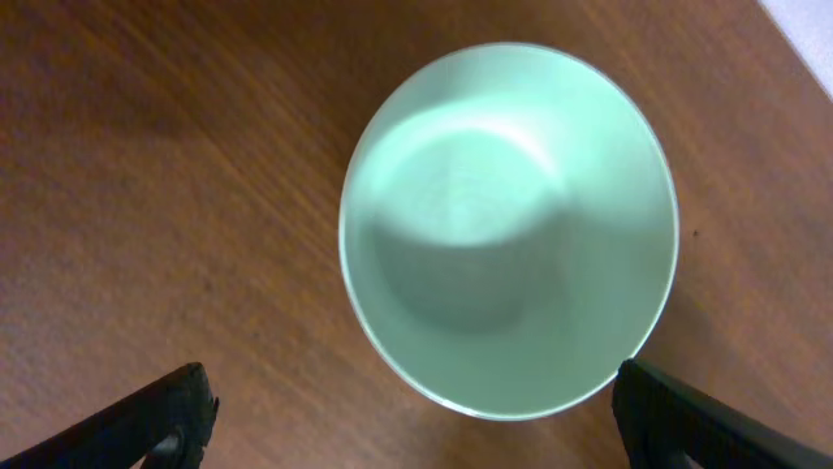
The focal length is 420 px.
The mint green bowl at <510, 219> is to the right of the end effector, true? yes
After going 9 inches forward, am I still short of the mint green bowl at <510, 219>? no
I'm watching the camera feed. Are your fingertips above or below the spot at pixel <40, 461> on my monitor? above
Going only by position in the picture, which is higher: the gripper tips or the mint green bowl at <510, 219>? the mint green bowl at <510, 219>
